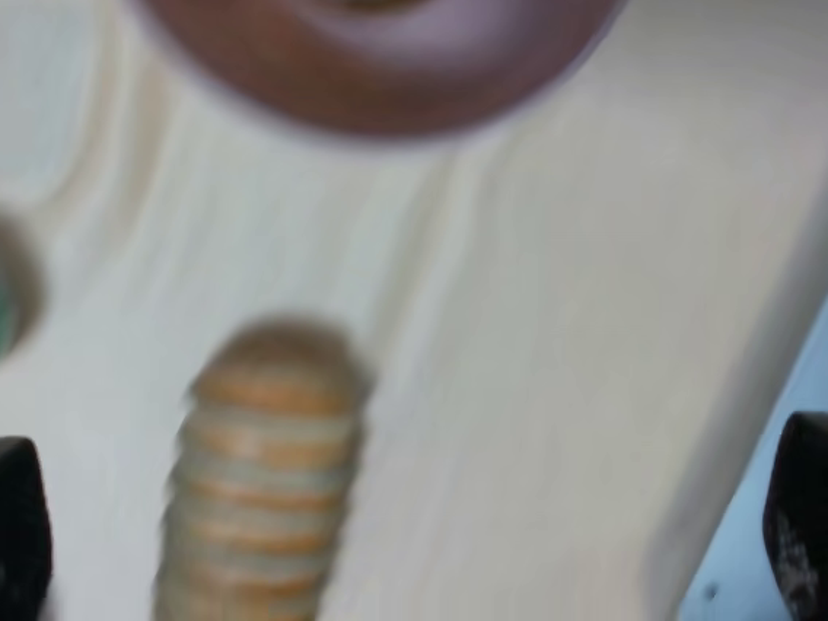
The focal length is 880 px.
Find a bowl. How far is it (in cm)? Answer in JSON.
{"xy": [376, 67], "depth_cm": 30.6}
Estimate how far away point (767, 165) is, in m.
0.316
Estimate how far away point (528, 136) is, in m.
0.315
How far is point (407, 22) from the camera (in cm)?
30.6
